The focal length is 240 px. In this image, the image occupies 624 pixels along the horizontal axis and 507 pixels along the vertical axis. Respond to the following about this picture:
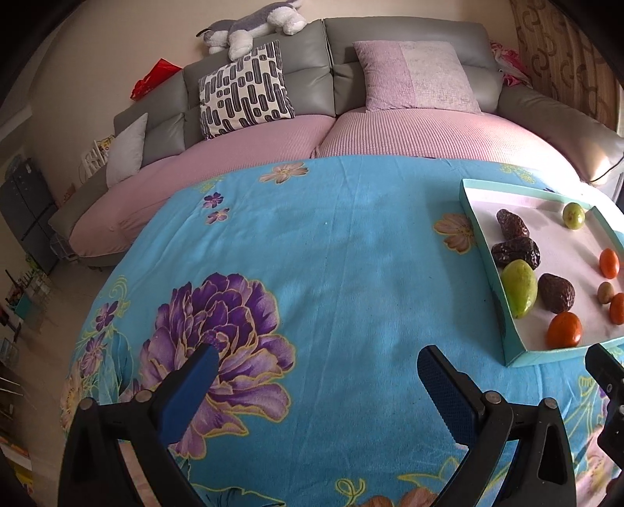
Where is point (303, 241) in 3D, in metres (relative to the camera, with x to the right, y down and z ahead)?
(-0.015, -0.038, 0.269)

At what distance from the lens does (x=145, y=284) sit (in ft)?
0.893

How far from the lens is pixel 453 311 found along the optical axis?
6.93 inches

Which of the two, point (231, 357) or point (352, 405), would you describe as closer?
point (352, 405)

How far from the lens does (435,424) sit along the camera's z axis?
0.405 ft

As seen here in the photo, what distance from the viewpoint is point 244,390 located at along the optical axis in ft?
0.548

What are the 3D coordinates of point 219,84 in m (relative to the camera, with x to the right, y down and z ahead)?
(-0.385, -0.760, 0.672)

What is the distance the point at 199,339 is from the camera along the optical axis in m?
0.202

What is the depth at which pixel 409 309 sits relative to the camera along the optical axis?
188mm

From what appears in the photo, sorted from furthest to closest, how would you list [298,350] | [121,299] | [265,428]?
[121,299]
[298,350]
[265,428]

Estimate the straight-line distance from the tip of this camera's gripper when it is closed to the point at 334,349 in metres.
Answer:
0.055

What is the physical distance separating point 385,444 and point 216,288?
216mm

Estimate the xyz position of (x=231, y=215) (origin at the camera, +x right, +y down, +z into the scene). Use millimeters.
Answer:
(-129, -91, 342)

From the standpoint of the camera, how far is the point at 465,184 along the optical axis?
0.248m

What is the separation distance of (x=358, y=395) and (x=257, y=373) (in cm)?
8.0

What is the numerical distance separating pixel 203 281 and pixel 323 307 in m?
0.147

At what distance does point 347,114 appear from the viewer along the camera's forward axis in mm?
712

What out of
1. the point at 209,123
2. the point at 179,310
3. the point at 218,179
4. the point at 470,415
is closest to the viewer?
the point at 470,415

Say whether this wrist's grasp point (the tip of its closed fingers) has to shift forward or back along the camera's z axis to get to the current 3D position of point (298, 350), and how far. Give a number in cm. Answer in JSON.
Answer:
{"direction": "forward", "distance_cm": 5.4}

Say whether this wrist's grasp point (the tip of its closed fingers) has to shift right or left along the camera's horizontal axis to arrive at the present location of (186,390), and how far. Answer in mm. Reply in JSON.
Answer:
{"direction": "left", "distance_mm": 48}

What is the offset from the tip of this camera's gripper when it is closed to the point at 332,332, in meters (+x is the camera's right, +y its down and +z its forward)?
(0.013, 0.011, 0.058)

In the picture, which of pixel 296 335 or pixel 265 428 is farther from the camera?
pixel 296 335

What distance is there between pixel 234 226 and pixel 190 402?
0.278 metres

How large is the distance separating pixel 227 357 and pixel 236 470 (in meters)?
0.098

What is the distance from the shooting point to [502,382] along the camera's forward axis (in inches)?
4.97

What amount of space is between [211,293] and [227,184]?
10.57 inches

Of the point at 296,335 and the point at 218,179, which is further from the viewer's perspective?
the point at 218,179
